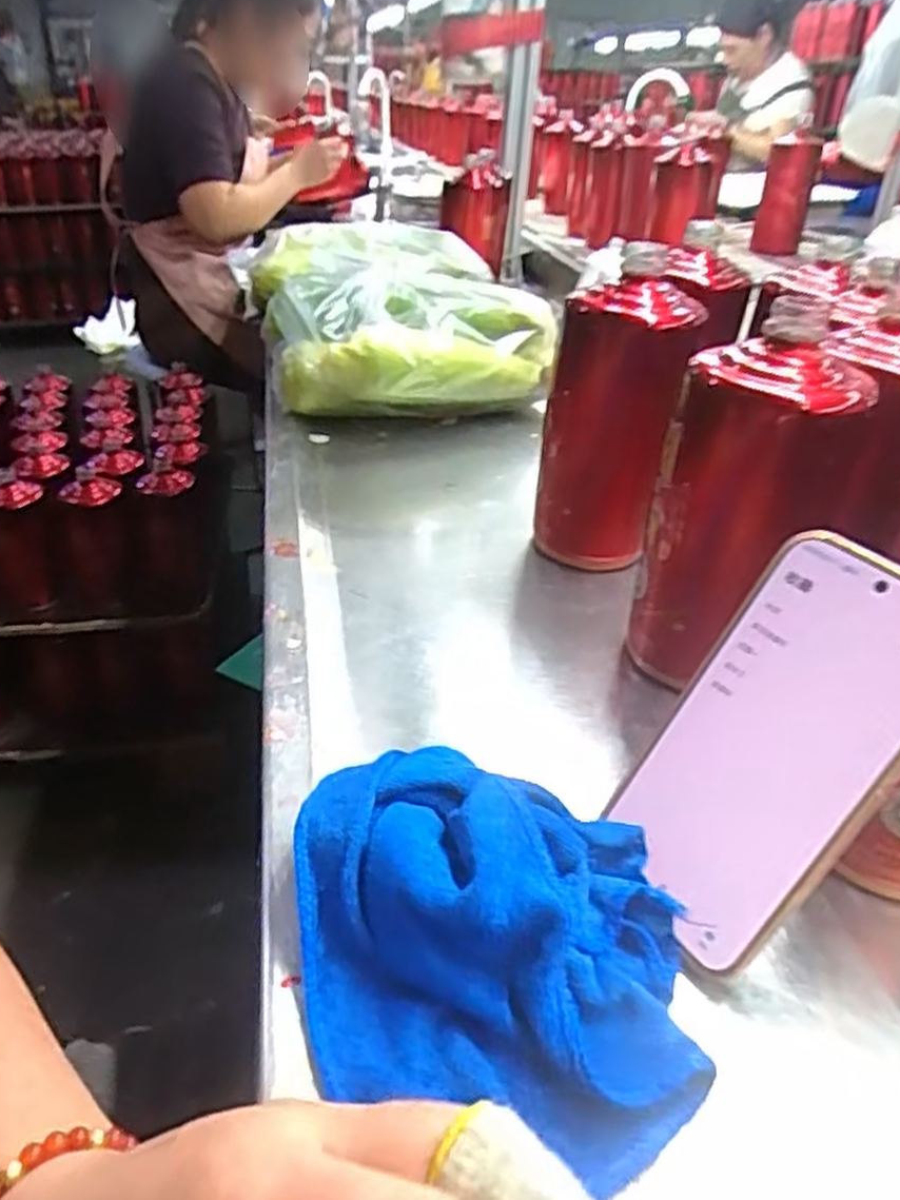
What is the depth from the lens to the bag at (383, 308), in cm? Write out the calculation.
Opposite edges: (263, 326), (557, 320)
True size parallel to the image plane ≈ 30.7 cm
Size in the image = √((557 − 263)² + (326 − 320)²) = 294 px
Focal length ≈ 820 px
Depth = focal length × true size / size in the image = 820 × 30.7 / 294 = 85.6 cm
